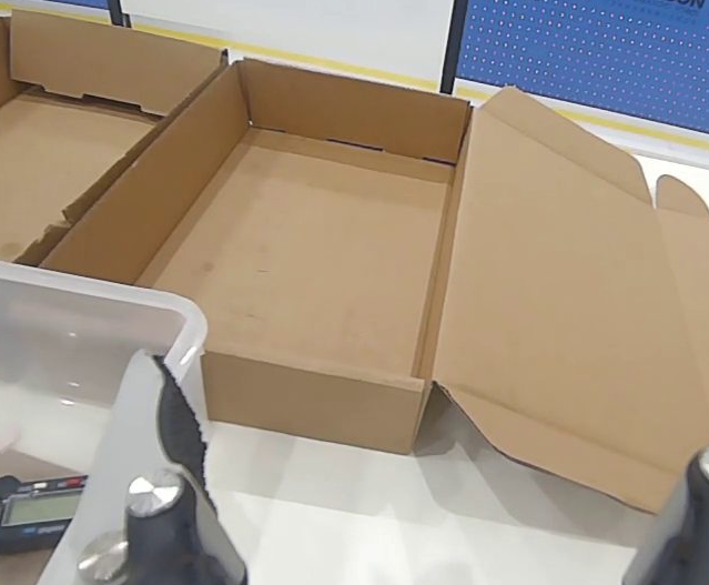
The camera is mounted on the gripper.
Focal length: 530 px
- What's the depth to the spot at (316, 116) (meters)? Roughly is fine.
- 0.52 meters.
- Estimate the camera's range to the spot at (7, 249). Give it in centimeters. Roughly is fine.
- 40 centimeters.
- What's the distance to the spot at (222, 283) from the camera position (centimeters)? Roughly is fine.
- 39 centimeters.
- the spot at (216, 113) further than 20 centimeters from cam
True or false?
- True.
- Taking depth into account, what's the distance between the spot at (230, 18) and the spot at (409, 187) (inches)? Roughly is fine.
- 94 inches.
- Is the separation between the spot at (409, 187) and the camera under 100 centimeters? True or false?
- True.
